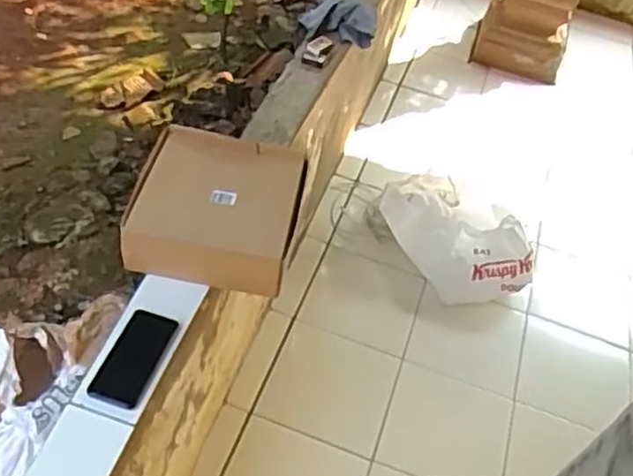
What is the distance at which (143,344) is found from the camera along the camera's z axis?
1.051 m

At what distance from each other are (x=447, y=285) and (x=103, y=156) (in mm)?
1208

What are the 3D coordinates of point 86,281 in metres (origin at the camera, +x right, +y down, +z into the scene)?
(-0.627, 0.118, 1.903)

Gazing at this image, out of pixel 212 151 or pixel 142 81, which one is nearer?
pixel 212 151

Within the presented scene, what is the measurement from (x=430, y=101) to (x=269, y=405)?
164.8 cm

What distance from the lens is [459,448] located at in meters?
1.767

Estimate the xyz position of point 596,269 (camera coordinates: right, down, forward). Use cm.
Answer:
(88.7, 10.1, 220.1)

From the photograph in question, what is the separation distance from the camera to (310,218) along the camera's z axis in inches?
82.36

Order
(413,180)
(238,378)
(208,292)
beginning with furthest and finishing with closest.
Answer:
(413,180), (238,378), (208,292)

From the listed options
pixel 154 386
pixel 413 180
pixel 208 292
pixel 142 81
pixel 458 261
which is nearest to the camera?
pixel 154 386

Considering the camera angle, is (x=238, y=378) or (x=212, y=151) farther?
(x=238, y=378)

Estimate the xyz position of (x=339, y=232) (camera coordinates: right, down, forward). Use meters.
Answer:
(0.069, -0.016, 2.094)

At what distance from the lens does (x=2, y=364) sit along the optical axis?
1.152m

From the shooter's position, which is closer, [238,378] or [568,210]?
[238,378]

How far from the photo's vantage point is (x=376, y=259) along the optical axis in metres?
2.063

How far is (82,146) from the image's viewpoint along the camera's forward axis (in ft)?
8.060

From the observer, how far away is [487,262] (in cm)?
192.0

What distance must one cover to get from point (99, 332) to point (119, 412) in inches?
9.60

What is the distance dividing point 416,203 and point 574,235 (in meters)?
0.602

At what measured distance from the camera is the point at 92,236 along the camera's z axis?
2.001 metres

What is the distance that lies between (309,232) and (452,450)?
727mm

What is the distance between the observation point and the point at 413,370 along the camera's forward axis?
1.857m

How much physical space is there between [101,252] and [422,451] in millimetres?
1039
